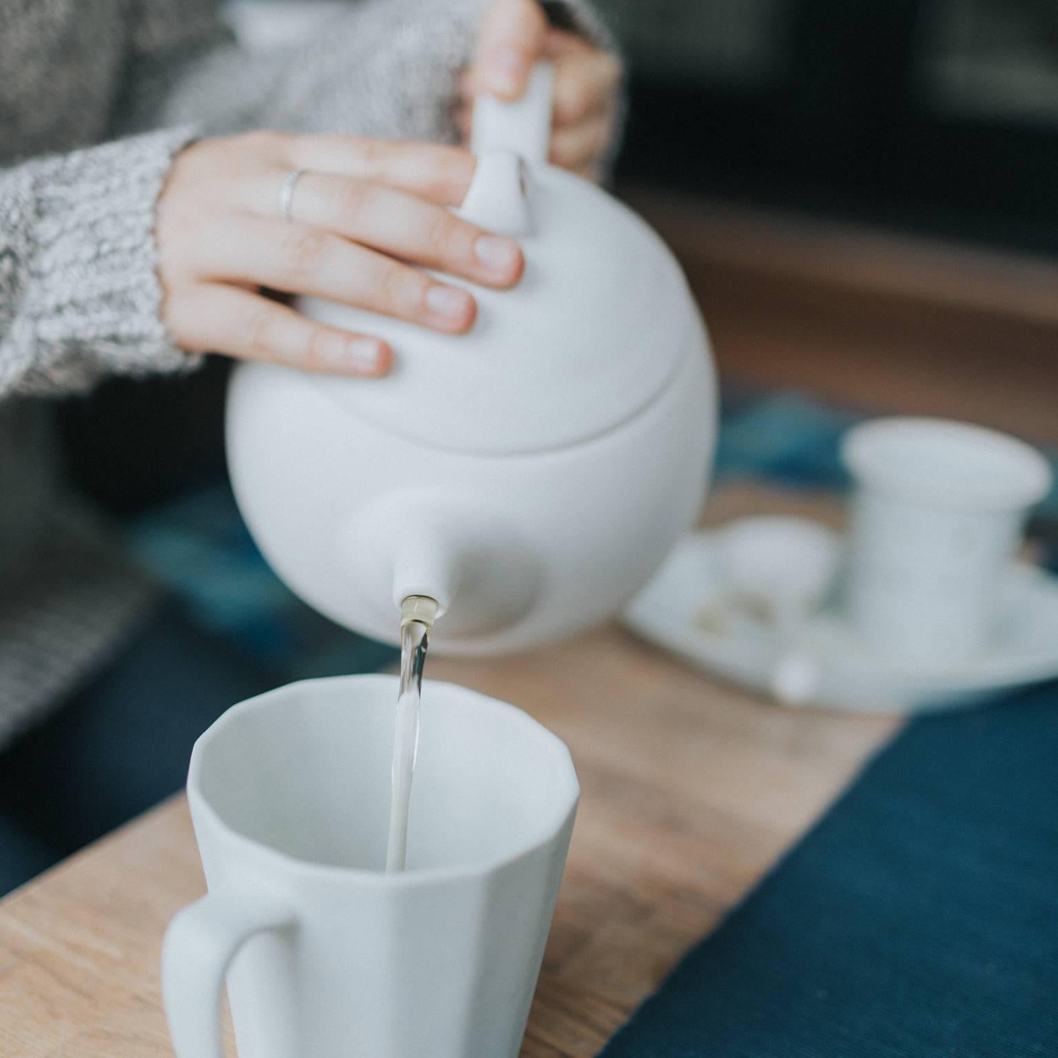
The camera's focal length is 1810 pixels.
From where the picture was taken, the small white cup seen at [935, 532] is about 68.1 cm away.
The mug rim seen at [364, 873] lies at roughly 42.9 cm from the camera.
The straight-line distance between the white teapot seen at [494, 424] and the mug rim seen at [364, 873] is 14.0 cm.
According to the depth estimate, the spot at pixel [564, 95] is 65.6 cm from the camera.
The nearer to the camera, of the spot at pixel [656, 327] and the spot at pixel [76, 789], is the spot at pixel [656, 327].
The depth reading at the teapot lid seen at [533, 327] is 51.4 cm.
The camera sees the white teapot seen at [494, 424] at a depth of 51.0 cm.
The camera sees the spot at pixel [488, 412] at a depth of 51.0 cm.
